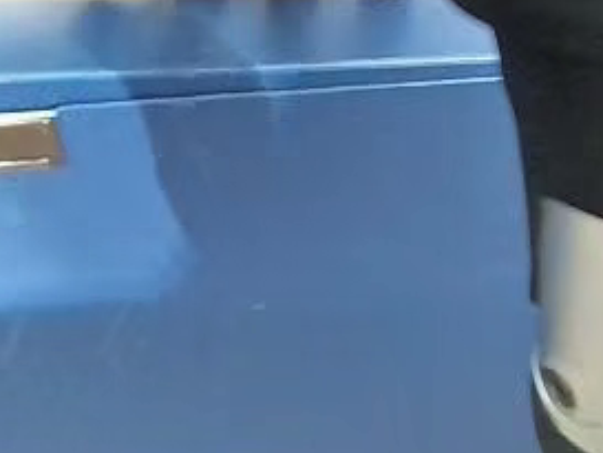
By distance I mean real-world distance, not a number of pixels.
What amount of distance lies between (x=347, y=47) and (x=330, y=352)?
2.90 inches

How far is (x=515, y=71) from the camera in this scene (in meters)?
0.07

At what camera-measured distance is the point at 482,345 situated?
6.90 inches

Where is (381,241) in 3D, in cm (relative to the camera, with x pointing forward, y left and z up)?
(14.3, -1.6, -0.3)

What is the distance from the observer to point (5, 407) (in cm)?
14.6

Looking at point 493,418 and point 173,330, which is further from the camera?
point 493,418

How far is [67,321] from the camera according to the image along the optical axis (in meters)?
0.14

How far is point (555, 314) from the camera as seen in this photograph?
78mm

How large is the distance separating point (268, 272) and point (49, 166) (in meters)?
0.05

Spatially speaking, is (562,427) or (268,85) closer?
(562,427)

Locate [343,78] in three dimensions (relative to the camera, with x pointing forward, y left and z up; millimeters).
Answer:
(116, -7, 25)

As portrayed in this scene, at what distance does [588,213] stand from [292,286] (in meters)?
0.09

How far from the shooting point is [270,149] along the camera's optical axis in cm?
12.1

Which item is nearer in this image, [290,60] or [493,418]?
[290,60]

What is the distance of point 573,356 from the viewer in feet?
0.26

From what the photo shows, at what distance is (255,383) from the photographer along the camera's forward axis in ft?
0.53

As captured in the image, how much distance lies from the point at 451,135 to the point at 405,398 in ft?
0.26
